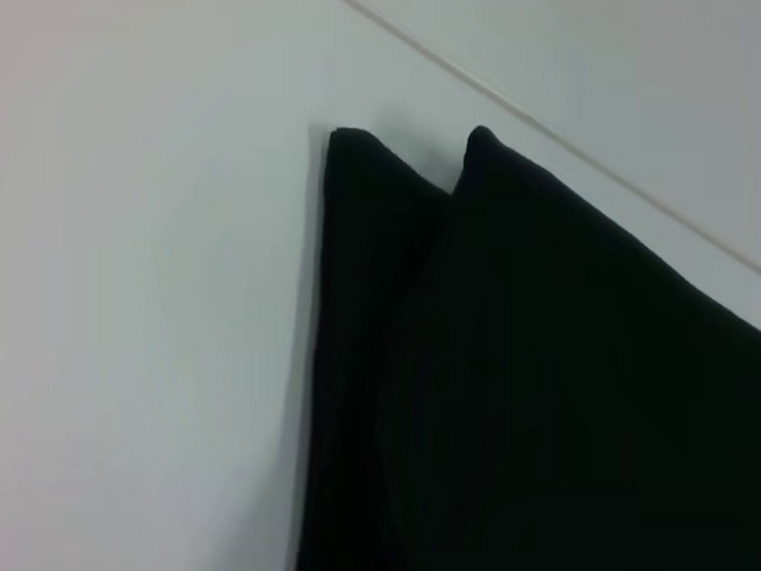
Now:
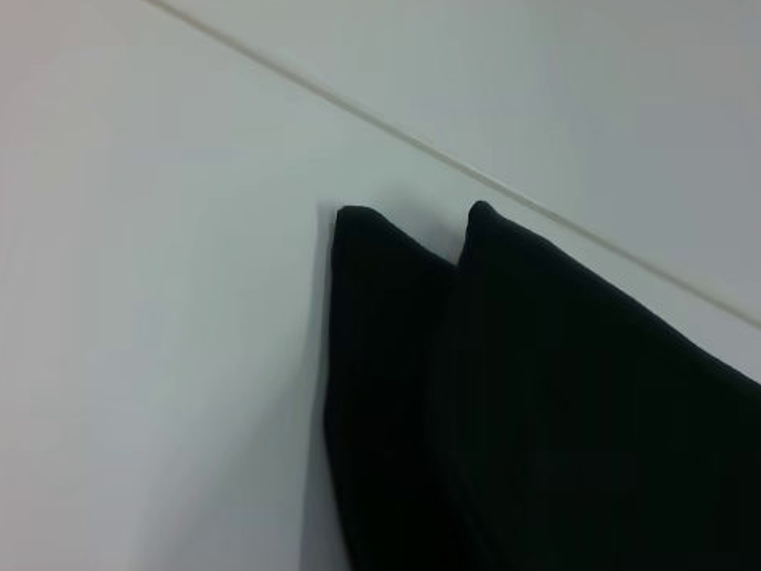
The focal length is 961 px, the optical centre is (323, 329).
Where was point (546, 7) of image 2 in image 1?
out of view
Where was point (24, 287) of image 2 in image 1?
out of view
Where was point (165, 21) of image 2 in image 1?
out of view
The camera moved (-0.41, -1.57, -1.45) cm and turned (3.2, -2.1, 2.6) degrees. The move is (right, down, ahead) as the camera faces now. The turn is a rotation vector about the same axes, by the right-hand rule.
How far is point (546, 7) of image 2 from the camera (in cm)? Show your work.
In image 1: out of view, so can't triangulate
Depth ~ 44.3 cm
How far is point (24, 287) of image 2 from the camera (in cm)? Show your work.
In image 1: out of view, so can't triangulate
Depth ~ 21.5 cm
